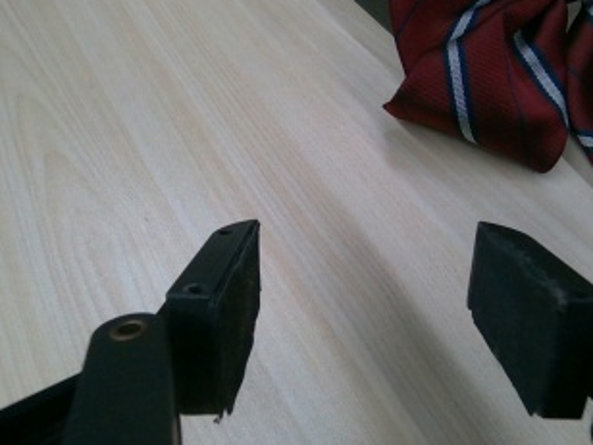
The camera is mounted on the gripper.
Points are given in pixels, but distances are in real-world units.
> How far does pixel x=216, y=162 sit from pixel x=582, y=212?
5.7 inches.
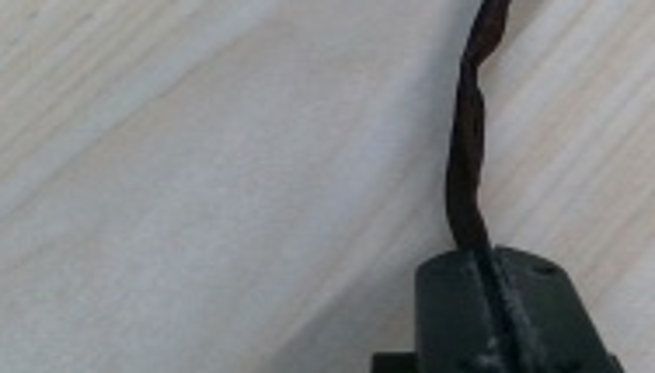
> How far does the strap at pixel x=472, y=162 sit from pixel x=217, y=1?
1.9 inches.
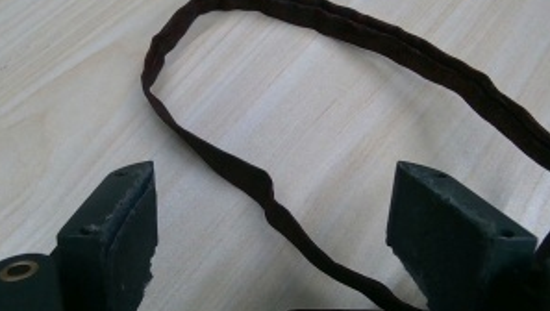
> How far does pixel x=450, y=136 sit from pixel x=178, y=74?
4.4 inches.
